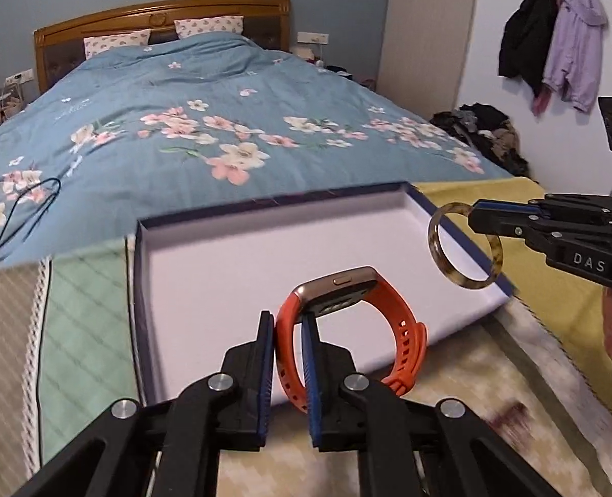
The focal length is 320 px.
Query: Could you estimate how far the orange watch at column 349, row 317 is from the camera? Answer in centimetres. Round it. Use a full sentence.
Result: The estimated depth of the orange watch at column 349, row 317 from the camera is 24 centimetres.
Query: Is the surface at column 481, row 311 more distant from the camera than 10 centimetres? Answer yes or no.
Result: Yes.
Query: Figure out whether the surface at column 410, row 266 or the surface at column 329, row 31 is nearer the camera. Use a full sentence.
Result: Between the surface at column 329, row 31 and the surface at column 410, row 266, the one that comes first in depth is the surface at column 410, row 266.
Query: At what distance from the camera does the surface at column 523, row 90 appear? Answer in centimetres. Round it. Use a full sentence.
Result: The camera depth at the surface at column 523, row 90 is 129 centimetres.
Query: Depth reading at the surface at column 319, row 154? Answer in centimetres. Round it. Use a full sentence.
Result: The picture puts the surface at column 319, row 154 at a depth of 63 centimetres.
